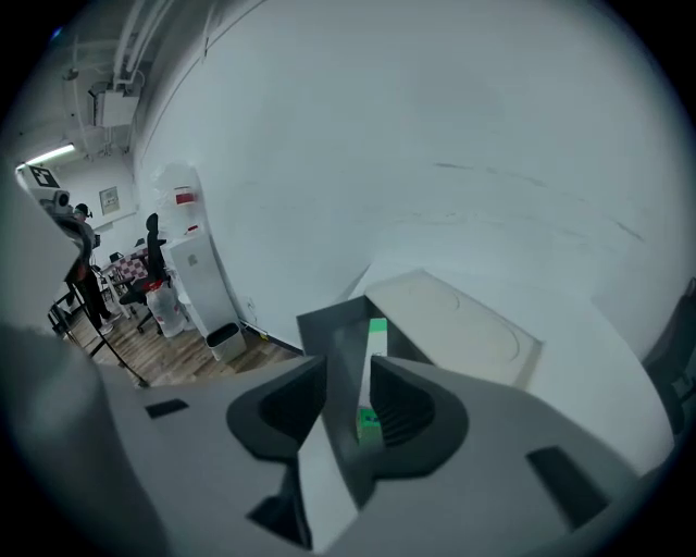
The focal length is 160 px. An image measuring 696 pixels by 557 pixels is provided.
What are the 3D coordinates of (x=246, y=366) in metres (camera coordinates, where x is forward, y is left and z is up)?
(0.903, 0.673, -0.591)

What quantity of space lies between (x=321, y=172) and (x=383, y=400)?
55.0 centimetres

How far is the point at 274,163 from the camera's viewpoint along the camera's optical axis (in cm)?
49.5

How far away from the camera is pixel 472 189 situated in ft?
1.048

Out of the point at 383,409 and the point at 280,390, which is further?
the point at 383,409

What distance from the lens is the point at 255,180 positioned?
0.554m

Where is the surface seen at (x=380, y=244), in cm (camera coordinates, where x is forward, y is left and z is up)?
(48.0, -9.4, 9.6)

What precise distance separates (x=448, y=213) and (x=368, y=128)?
0.310 metres

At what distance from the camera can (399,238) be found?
0.450 metres

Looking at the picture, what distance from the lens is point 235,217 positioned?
68.7 cm

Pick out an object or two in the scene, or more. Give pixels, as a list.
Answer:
- package (367, 375)

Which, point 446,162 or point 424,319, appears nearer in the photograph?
point 424,319

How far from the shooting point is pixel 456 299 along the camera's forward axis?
0.210 metres

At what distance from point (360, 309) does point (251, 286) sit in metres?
0.841

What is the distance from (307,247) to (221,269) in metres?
0.799

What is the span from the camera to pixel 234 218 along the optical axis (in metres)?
0.694

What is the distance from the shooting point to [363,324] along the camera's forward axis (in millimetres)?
263

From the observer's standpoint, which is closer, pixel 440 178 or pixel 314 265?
pixel 440 178
